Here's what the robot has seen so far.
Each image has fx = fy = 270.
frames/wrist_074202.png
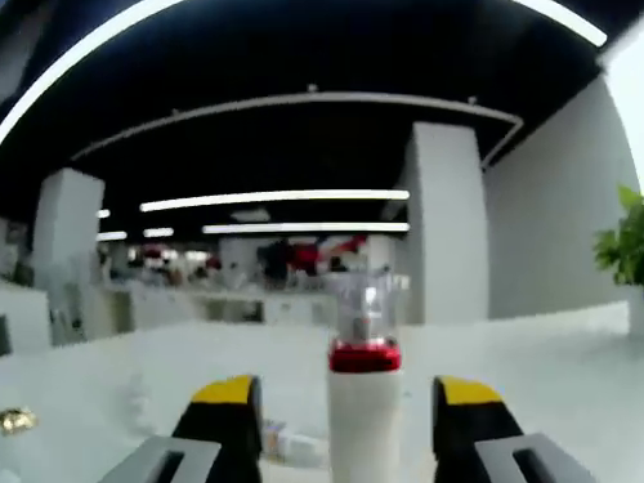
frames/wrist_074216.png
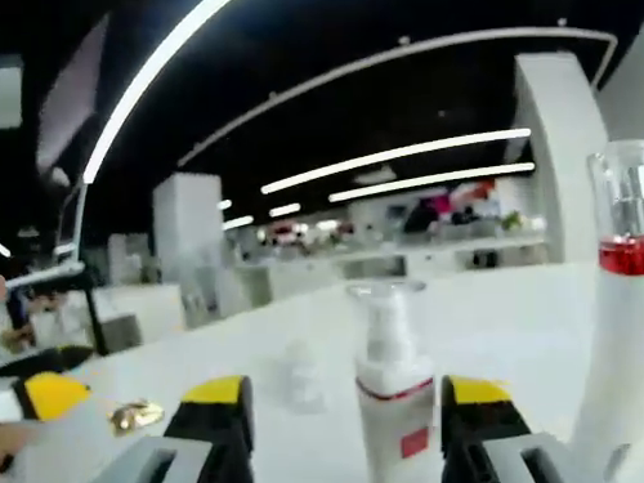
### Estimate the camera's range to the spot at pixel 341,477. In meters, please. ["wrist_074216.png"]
0.12m

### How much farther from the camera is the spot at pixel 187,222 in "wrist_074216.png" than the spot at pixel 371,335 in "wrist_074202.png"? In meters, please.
4.17m

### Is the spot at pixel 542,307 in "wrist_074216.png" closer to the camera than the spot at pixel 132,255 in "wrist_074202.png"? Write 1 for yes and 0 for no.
1

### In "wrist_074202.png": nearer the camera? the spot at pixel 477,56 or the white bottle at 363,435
the white bottle at 363,435

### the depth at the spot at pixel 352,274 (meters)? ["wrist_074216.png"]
2.97m

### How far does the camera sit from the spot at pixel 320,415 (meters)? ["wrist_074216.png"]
0.20m

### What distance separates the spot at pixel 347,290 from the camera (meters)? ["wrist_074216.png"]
0.83m

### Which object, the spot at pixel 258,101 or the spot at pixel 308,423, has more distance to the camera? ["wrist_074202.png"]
the spot at pixel 258,101

